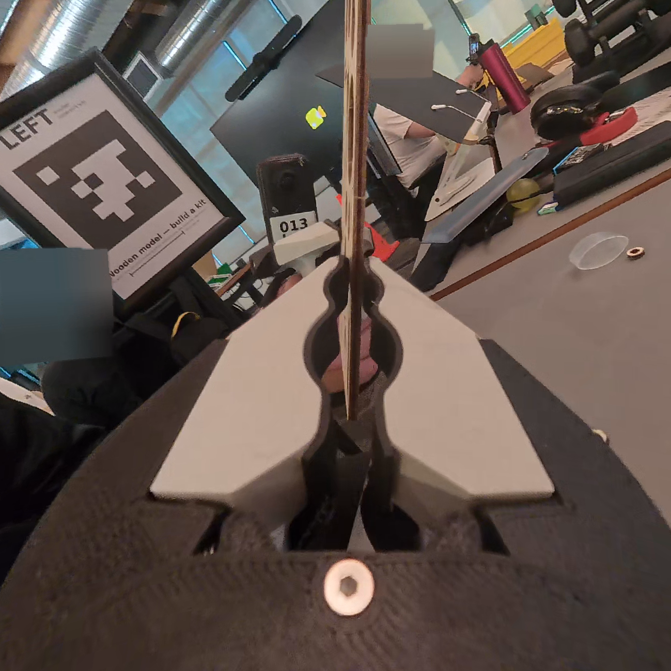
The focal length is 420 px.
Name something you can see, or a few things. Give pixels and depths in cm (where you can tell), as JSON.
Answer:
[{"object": "clear disc", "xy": [599, 249]}, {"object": "framed marker sign", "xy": [94, 174], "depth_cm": 59.8}]

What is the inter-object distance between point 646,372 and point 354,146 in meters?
0.238

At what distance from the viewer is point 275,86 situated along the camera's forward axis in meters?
3.402

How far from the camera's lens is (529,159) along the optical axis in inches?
22.61

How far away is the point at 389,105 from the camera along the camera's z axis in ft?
2.258

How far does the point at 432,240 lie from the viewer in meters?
0.604

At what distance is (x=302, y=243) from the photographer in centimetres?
23.0

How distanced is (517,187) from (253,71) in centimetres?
349.0

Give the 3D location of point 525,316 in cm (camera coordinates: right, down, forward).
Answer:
(17.6, -2.1, 37.5)

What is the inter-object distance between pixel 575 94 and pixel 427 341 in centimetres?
64.5

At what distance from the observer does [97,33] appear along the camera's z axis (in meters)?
3.048

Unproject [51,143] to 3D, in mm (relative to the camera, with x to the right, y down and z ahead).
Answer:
(-392, -272, 574)

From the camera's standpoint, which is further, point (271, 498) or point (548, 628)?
point (271, 498)

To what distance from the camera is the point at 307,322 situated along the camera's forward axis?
0.100 meters

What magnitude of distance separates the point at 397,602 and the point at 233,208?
2.261 feet

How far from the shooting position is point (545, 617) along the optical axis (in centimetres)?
4.9
